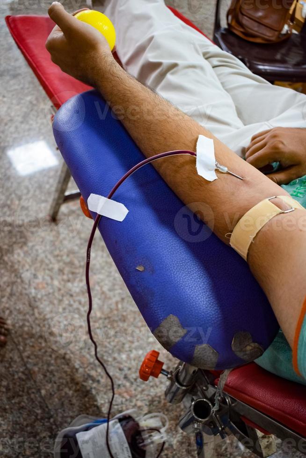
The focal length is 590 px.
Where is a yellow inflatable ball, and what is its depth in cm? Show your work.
Pixel: (99, 24)
Endpoints: (83, 10), (115, 39)
Span in pixels = sqrt((115 - 83)**2 + (39 - 10)**2) = 43 px
Real span ~ 7.0 cm
Distance from the camera = focal length * real span / span in pixels = 590 * 7.0 / 43 = 96.0 cm
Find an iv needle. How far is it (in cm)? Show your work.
Pixel: (226, 170)
Endpoints: (215, 164), (242, 179)
Span in pixels = sqrt((242 - 215)**2 + (179 - 164)**2) = 31 px
Real span ~ 3.8 cm
Distance from the camera = focal length * real span / span in pixels = 590 * 3.8 / 31 = 72.3 cm
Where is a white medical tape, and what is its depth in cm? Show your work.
Pixel: (206, 158)
Endpoints: (203, 135), (208, 181)
Span in pixels = sqrt((208 - 203)**2 + (181 - 135)**2) = 46 px
Real span ~ 5.8 cm
Distance from the camera = focal length * real span / span in pixels = 590 * 5.8 / 46 = 74.4 cm
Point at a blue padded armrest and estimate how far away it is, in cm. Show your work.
Pixel: (165, 247)
Endpoints: (64, 103), (244, 361)
Span in pixels = sqrt((244 - 64)**2 + (361 - 103)**2) = 315 px
Real span ~ 37.7 cm
Distance from the camera = focal length * real span / span in pixels = 590 * 37.7 / 315 = 70.6 cm
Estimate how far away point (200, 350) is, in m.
0.650
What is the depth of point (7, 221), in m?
1.319
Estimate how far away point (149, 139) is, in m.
0.785
